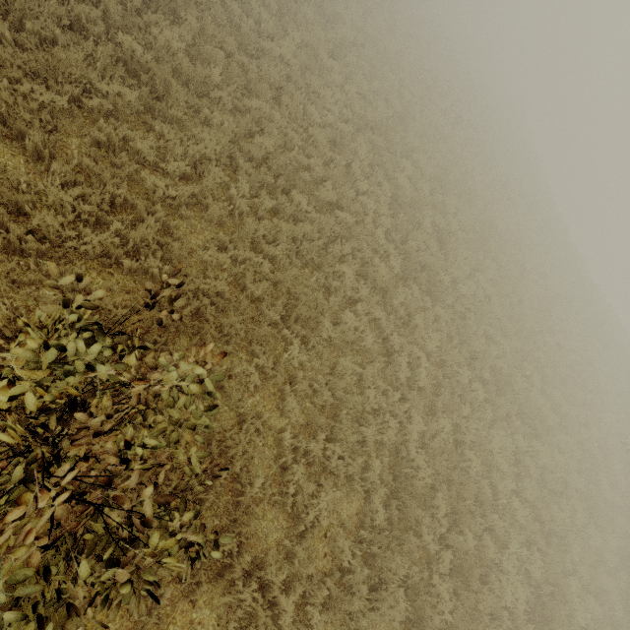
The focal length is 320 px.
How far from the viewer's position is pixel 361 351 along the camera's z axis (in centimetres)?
728

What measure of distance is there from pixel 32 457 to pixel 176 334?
2.91 m

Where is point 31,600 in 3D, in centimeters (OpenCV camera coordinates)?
(-145, 147, 162)

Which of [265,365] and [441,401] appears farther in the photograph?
[441,401]

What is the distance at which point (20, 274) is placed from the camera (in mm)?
4004

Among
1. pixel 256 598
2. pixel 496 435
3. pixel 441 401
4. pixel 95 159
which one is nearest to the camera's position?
pixel 256 598

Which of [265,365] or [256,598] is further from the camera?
[265,365]

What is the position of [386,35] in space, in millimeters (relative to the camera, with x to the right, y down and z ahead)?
(3887, -15199, 17156)

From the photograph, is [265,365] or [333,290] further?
[333,290]

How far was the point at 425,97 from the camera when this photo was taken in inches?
717

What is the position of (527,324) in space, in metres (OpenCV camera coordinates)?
(8.94, 0.39, 13.27)

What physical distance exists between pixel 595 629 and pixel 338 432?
929cm

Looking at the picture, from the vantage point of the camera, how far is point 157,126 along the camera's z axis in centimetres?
593

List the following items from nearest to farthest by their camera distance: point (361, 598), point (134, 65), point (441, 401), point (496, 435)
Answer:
point (361, 598) < point (134, 65) < point (441, 401) < point (496, 435)

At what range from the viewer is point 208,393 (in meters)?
2.17

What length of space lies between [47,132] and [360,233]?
21.5ft

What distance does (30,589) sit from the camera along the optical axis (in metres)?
1.40

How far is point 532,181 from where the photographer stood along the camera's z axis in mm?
29125

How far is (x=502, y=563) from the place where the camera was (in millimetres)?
7020

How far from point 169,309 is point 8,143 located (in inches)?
177

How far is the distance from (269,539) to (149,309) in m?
4.04

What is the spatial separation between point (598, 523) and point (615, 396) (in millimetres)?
10524

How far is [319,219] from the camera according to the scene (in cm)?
742
